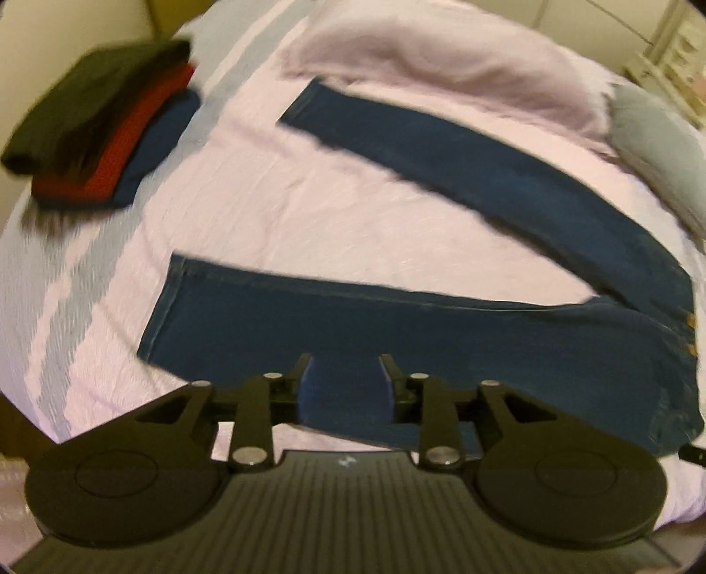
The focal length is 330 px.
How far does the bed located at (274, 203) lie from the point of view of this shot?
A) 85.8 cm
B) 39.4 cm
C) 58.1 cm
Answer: B)
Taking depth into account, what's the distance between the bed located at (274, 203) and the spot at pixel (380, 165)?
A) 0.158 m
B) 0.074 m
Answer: A)
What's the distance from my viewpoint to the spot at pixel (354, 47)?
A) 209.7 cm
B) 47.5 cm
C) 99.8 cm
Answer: B)
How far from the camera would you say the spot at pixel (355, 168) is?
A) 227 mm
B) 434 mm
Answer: B)
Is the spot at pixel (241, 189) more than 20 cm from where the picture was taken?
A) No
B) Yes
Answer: B)
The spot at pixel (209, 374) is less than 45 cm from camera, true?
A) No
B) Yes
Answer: B)
